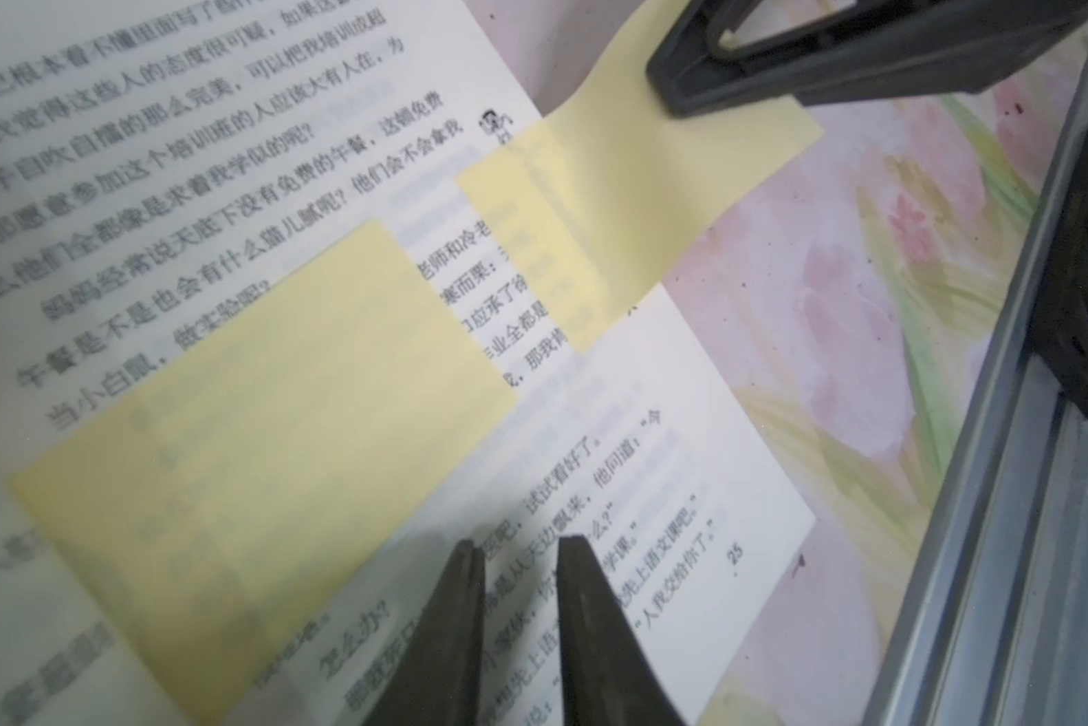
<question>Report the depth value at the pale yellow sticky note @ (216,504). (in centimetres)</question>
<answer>8.8 cm.</answer>
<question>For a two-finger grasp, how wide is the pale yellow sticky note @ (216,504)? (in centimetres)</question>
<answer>5.3 cm.</answer>
